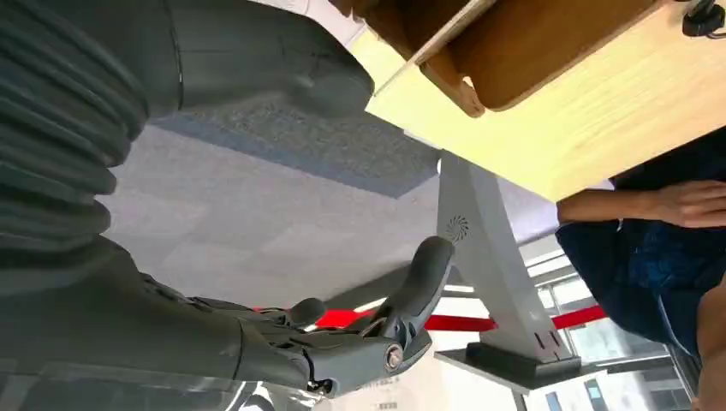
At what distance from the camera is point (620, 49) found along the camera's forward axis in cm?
30.8

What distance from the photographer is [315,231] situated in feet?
8.047

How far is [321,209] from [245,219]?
442 millimetres

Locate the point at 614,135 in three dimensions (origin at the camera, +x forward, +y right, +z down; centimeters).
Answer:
(43.3, 29.5, -8.5)

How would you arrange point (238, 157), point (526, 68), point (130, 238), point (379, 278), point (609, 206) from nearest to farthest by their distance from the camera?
1. point (526, 68)
2. point (609, 206)
3. point (238, 157)
4. point (130, 238)
5. point (379, 278)

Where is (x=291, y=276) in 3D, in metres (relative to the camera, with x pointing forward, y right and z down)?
(3.208, -0.633, 0.590)

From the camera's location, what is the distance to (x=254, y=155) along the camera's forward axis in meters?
1.609

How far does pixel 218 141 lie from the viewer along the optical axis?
1.498m

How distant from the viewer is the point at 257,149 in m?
1.579

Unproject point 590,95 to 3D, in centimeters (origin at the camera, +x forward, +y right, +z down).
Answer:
(35.7, 21.9, -11.0)

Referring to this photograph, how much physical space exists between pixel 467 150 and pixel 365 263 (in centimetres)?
285.5

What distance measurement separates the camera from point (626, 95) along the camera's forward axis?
367mm

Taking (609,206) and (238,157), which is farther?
(238,157)

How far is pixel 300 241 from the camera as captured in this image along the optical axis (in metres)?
2.552

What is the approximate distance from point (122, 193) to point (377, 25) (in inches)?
77.30

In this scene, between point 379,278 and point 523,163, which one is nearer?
point 523,163

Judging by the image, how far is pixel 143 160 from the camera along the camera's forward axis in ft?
5.021

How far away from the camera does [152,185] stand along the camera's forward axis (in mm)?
1699

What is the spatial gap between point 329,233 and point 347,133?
3.534 ft

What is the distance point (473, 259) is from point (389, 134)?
0.675 meters

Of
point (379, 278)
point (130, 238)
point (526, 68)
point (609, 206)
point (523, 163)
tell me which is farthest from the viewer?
point (379, 278)

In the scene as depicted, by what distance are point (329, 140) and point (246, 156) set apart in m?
0.366

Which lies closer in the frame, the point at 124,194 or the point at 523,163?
the point at 523,163
